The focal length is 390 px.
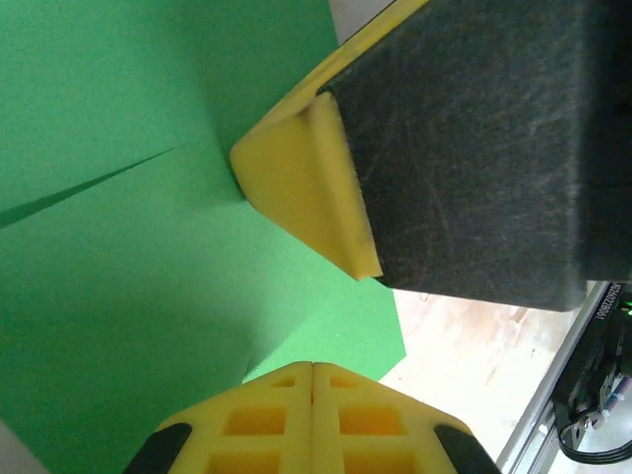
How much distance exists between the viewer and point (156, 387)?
0.279 ft

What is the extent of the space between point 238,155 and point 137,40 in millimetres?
28

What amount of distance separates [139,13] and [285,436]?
0.079 m

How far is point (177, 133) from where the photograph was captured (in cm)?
8.0

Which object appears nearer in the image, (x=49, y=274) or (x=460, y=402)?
(x=49, y=274)

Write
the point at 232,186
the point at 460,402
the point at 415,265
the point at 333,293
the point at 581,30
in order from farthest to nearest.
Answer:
the point at 460,402 → the point at 333,293 → the point at 232,186 → the point at 415,265 → the point at 581,30

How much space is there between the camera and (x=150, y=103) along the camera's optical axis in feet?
0.249

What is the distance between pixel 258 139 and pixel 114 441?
69 mm

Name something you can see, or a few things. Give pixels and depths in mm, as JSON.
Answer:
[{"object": "paper", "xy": [127, 277], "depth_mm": 78}]

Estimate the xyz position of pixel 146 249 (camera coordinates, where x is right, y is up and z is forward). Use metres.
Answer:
(-0.035, -0.003, 0.079)

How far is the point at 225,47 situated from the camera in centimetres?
8.4

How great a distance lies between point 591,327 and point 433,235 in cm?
30.6

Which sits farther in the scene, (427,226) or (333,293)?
(333,293)

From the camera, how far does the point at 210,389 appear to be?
0.307 feet

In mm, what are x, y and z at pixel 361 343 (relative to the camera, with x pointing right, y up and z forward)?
(15, -35, 128)

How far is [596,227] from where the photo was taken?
63 millimetres

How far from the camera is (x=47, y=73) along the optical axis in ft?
0.213

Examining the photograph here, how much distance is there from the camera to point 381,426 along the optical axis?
0.073 m
